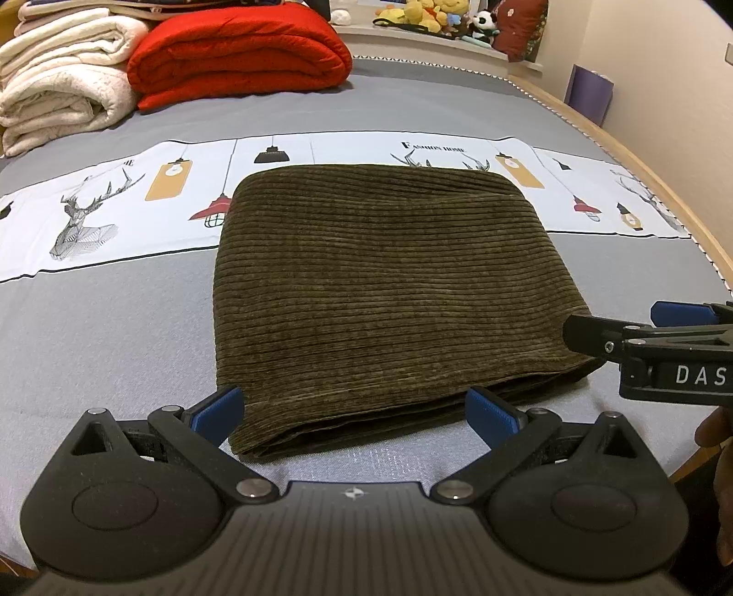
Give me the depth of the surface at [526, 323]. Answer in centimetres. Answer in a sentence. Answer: In camera coordinates, the surface at [526, 323] has a depth of 26.0 cm.
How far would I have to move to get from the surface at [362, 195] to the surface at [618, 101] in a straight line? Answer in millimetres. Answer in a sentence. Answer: The distance separating the surface at [362, 195] and the surface at [618, 101] is roughly 1498 mm.
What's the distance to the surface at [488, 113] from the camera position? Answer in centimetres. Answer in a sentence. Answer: From where the picture was taken, the surface at [488, 113] is about 80.2 cm away.
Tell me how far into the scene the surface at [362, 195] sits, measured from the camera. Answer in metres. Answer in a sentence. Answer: The distance from the camera to the surface at [362, 195] is 0.305 m.
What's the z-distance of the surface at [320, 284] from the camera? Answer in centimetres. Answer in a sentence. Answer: Along the camera's viewing axis, the surface at [320, 284] is 25.2 cm out.
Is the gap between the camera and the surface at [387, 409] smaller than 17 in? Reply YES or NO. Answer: YES
